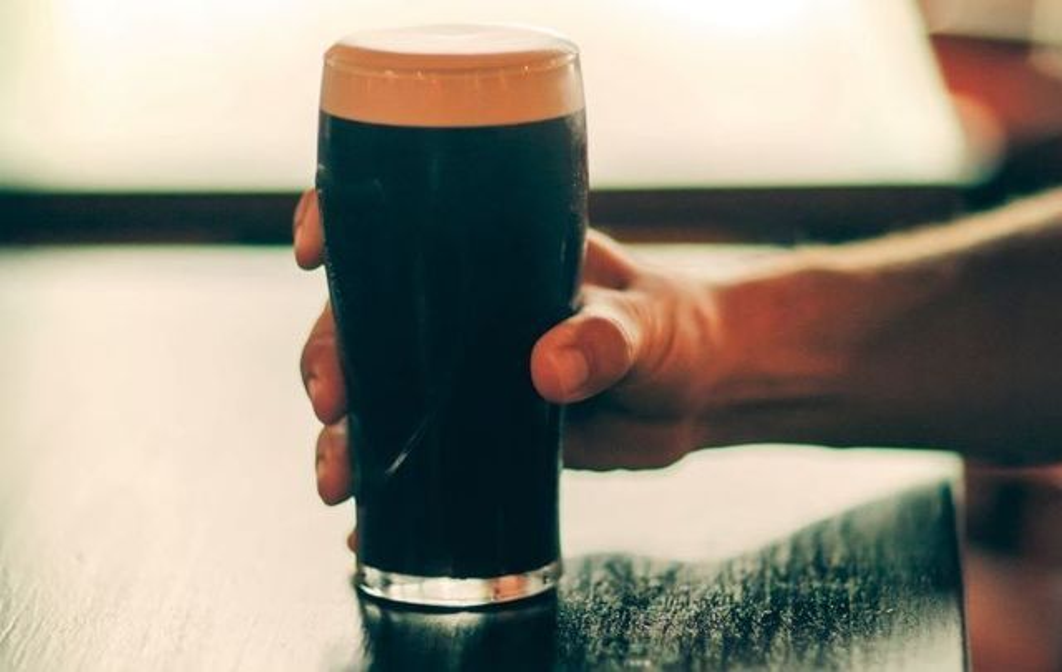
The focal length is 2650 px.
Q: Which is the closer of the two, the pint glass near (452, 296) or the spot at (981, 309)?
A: Should be the pint glass near (452, 296).
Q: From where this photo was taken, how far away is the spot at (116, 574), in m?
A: Close to 0.764 metres.
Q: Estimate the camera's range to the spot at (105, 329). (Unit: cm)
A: 98.5 centimetres, roughly.
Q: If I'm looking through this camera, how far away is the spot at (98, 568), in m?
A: 0.769 metres.
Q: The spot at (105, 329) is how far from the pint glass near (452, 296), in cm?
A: Just about 30.0 centimetres.
